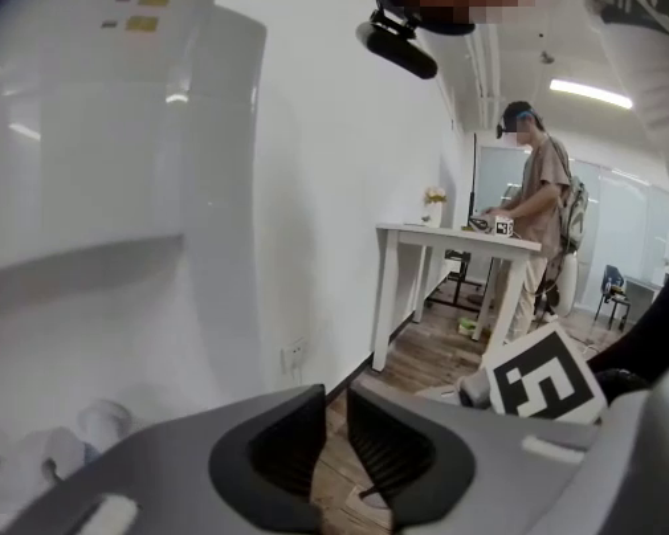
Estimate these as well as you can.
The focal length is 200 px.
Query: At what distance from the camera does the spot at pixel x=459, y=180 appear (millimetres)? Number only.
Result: 2476
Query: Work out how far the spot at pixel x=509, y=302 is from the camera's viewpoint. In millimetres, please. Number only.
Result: 544
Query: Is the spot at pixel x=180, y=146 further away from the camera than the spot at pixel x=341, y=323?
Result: no
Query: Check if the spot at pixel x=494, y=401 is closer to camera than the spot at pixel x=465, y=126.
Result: yes
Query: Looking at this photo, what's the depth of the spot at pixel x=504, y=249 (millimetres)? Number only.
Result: 545
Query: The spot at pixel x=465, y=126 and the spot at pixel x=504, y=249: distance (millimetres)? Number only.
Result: 3677
